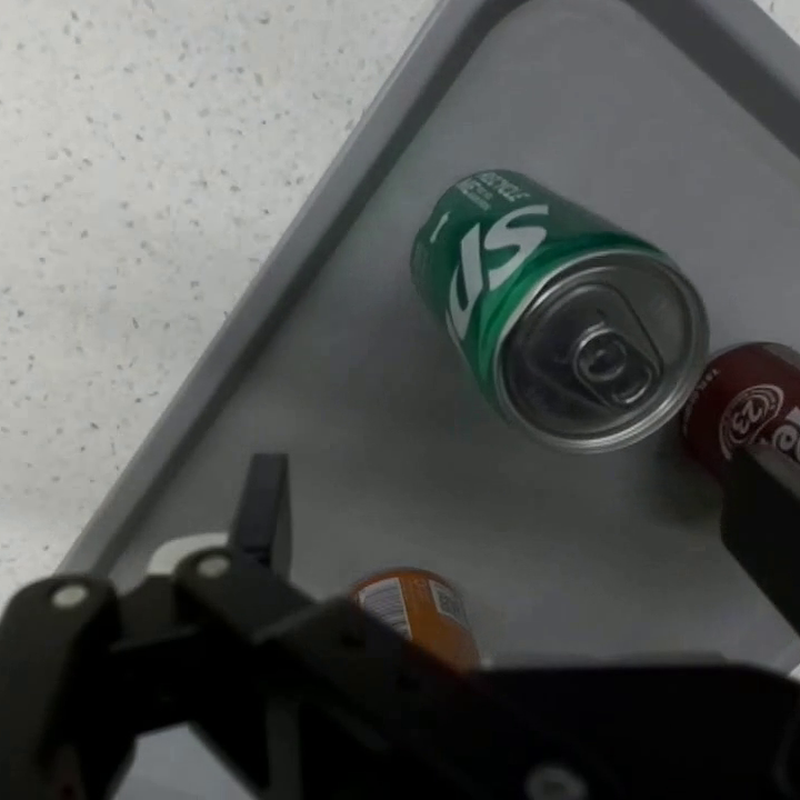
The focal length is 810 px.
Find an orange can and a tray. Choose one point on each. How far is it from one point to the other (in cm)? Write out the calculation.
Orange can: pixel (405, 596), depth ~ 32.6 cm
Tray: pixel (651, 101), depth ~ 27.7 cm
Gap in the image plane ~ 19.9 cm
Depth gap = 32.6 - 27.7 = 4.9 cm
Straight-line distance = sqrt(gap in the image plane**2 + depth gap**2) = sqrt(19.9**2 + 4.9**2) = 20.5 cm
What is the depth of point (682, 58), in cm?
27.2
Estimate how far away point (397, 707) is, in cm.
8.0
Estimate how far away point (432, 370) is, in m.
0.310
